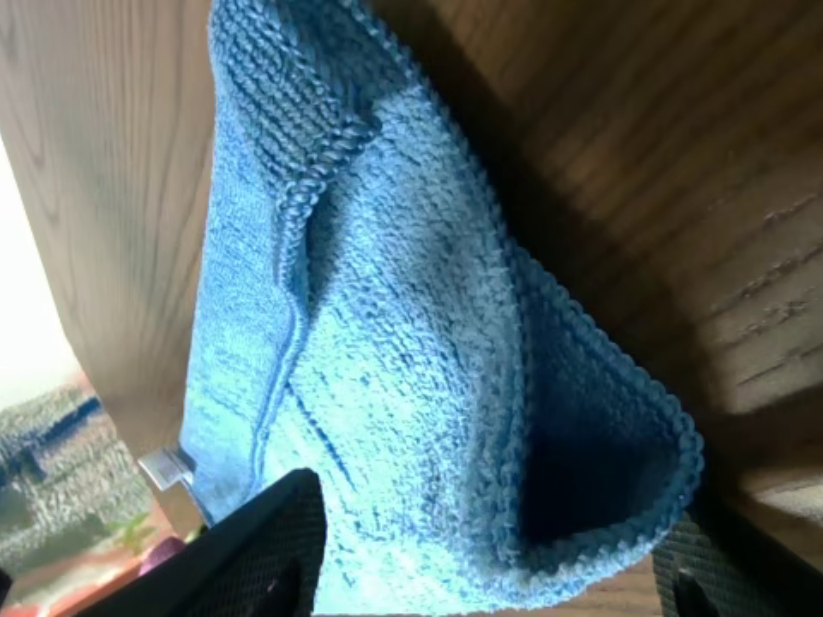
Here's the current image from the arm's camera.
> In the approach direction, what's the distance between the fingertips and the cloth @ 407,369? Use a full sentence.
For the fingertips to be even with the cloth @ 407,369, the arm must advance 1.2 in.
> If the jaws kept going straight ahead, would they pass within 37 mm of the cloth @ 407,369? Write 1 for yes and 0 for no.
1
